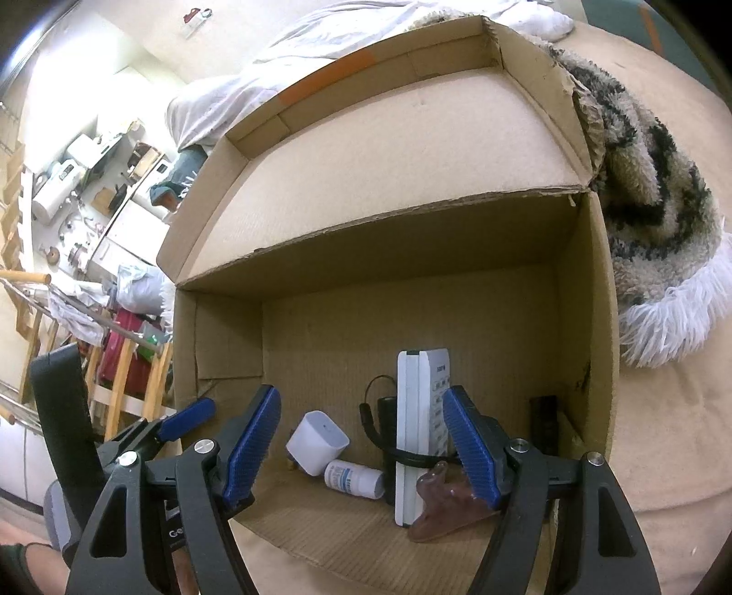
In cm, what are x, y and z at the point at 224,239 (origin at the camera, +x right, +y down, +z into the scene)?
(-9.8, -5.5, 17.6)

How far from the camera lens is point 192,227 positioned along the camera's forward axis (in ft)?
0.721

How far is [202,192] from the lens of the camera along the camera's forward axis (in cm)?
22.6

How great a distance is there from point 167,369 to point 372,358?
4.810 feet

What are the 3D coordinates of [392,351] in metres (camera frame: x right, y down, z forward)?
(0.021, 0.025, 0.210)

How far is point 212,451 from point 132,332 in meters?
1.571

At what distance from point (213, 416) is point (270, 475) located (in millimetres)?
78

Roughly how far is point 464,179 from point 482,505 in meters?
0.175

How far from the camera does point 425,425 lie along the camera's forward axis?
0.489 feet

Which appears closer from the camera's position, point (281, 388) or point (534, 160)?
point (534, 160)

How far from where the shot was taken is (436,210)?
0.097m

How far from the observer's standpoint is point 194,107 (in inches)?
14.67

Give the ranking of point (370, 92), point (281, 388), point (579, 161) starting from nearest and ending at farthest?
point (579, 161), point (370, 92), point (281, 388)

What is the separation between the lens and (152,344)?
1.223 metres

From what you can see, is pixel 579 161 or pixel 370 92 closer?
pixel 579 161

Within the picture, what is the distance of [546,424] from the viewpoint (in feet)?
0.455

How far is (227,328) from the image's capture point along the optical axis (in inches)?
9.70
